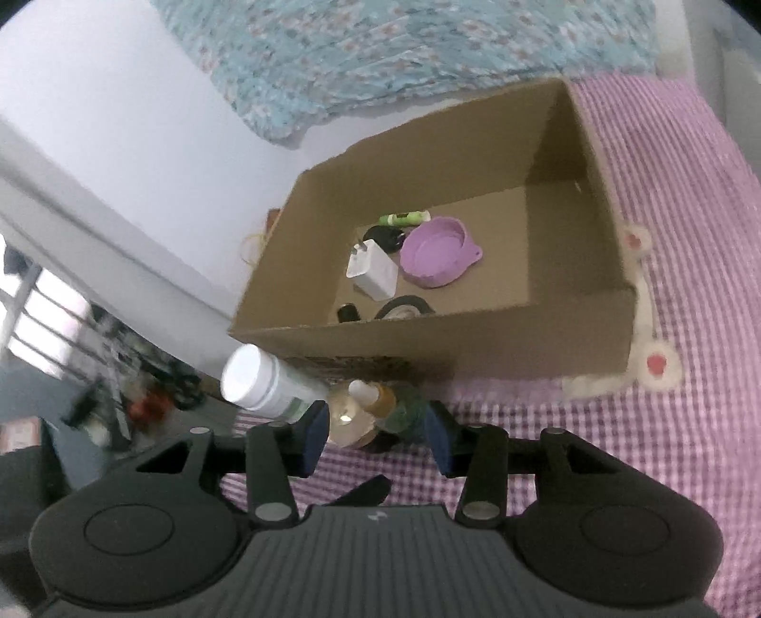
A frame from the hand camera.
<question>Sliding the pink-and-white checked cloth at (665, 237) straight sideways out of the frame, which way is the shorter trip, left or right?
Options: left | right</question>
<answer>right</answer>
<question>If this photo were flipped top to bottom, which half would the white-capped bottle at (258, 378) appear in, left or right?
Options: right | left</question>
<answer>left</answer>
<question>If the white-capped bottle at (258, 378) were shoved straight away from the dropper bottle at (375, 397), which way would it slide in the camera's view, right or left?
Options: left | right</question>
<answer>left</answer>
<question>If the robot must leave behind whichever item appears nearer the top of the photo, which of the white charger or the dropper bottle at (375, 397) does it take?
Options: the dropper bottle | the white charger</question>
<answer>the dropper bottle</answer>
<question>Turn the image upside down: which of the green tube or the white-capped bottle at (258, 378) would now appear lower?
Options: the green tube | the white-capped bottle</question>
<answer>the green tube</answer>
